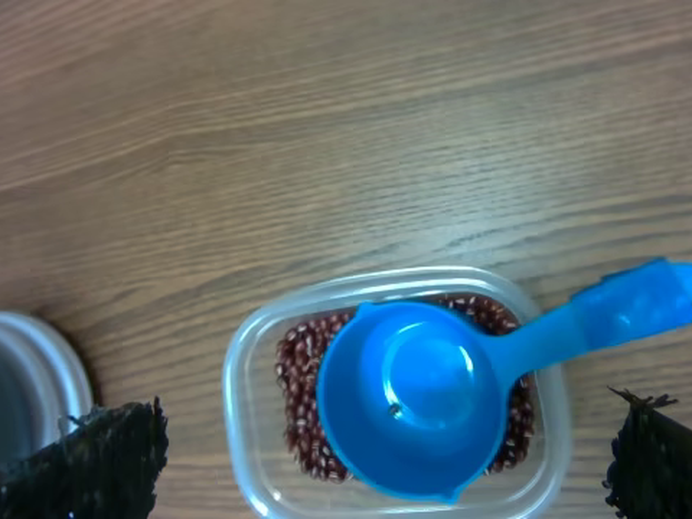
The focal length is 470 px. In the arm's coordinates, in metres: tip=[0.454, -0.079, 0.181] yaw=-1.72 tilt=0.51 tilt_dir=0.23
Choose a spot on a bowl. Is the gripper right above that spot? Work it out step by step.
Bowl: at (509, 495)
Going straight down, the gripper lands at: (451, 342)
Offset right in the picture ≈ 0.027 m
Offset up in the picture ≈ -0.068 m
Picture right, in the arm's axes = (cos(yaw), sin(yaw)) = (cos(-1.72), sin(-1.72)) = (-0.149, -0.989)
Picture up, in the arm's axes = (-sin(yaw), cos(yaw)) = (0.989, -0.149)
Move = offset right * picture right + offset up * picture up = 0.027 * (-0.149, -0.989) + (-0.068) * (0.989, -0.149) = (-0.071, -0.017) m
Target = tip + move = (0.454, -0.079) + (-0.071, -0.017) = (0.383, -0.096) m
Length of the move = sqrt((-0.071)^2 + (-0.017)^2) = 0.073 m
Lined up (within 0.02 m)? 0.073 >= 0.02, so no
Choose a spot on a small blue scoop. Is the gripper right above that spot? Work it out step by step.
Small blue scoop: at (420, 375)
Going straight down, the gripper lands at: (451, 342)
Offset right in the picture ≈ -0.016 m
Offset up in the picture ≈ -0.018 m
Picture right, in the arm's axes = (cos(yaw), sin(yaw)) = (cos(-1.72), sin(-1.72)) = (-0.149, -0.989)
Picture up, in the arm's axes = (-sin(yaw), cos(yaw)) = (0.989, -0.149)
Move = offset right * picture right + offset up * picture up = -0.016 * (-0.149, -0.989) + (-0.018) * (0.989, -0.149) = (-0.015, 0.019) m
Target = tip + move = (0.454, -0.079) + (-0.015, 0.019) = (0.439, -0.060) m
Length of the move = sqrt((-0.015)^2 + 0.019^2) = 0.024 m
Lined up (within 0.02 m)? 0.024 >= 0.02, so no
